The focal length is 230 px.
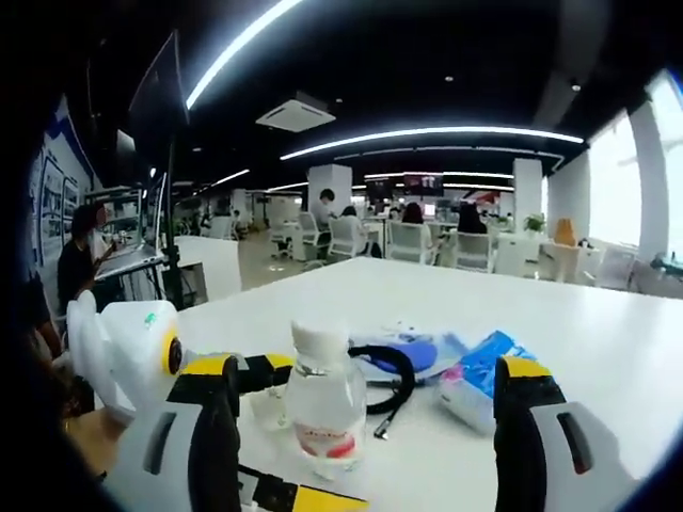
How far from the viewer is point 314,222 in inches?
141.02

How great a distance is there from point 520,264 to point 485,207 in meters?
2.772

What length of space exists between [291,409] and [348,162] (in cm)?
628.8

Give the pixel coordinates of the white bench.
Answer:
(599, 352)

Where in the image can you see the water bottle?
(324, 412)

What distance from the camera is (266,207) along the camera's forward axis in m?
5.448

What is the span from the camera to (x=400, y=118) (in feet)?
11.699

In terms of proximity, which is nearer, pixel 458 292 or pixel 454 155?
pixel 458 292

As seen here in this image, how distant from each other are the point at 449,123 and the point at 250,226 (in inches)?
206.31

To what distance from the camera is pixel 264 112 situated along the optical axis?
2.887 metres

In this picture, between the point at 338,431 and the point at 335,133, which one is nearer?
the point at 338,431

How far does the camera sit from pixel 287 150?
4.817 meters

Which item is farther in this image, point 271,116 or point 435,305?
point 271,116

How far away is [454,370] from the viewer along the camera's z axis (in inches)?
9.38

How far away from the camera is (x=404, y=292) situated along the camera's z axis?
2.253 ft

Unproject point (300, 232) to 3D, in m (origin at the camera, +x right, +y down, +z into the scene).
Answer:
(-1.084, -0.468, 3.808)

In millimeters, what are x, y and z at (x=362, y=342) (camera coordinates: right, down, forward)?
(-1, 146, 375)

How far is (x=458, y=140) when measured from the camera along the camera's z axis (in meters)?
4.505

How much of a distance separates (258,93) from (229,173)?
3.369 m
